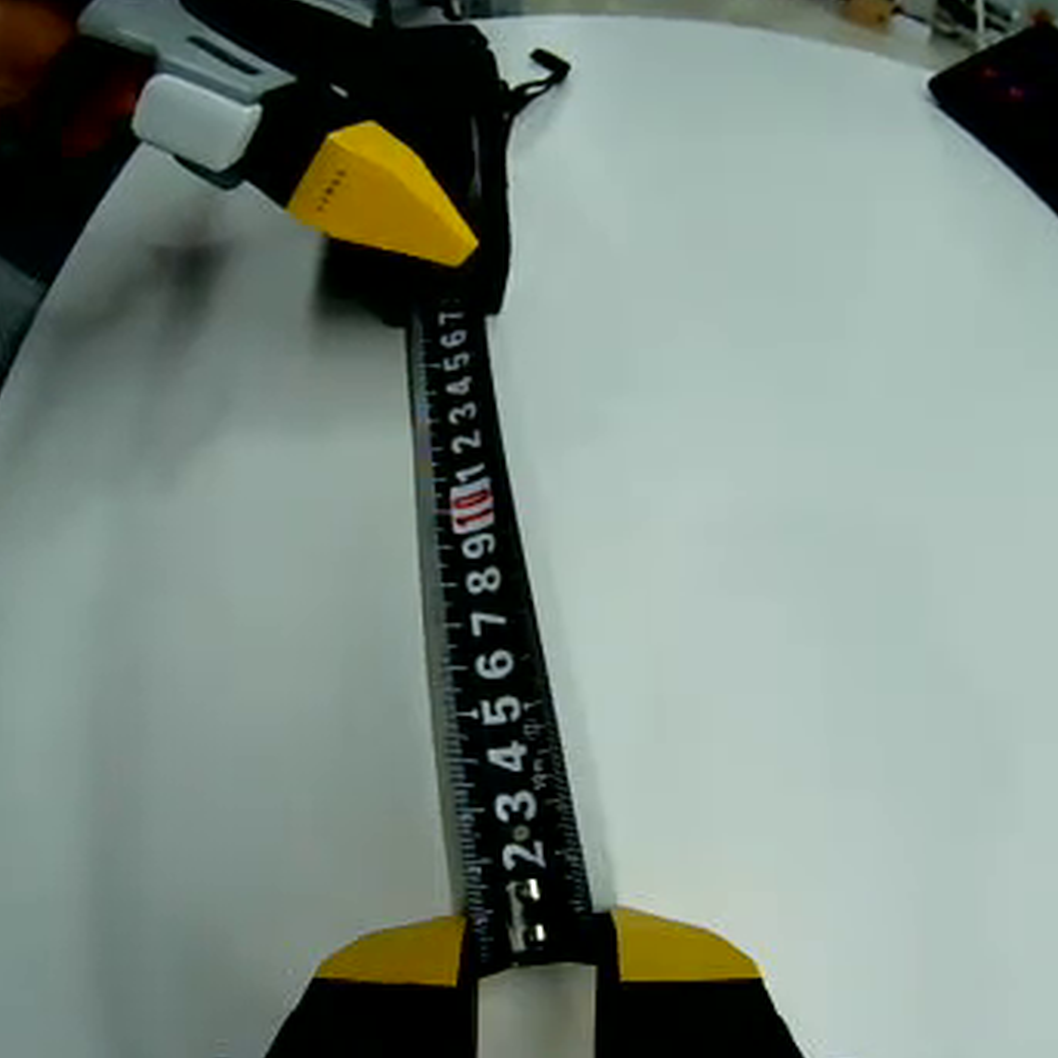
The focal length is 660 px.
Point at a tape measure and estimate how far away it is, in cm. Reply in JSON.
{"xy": [507, 791], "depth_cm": 11.6}
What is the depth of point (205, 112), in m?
0.12
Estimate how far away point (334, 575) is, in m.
0.16
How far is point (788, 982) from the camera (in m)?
0.12
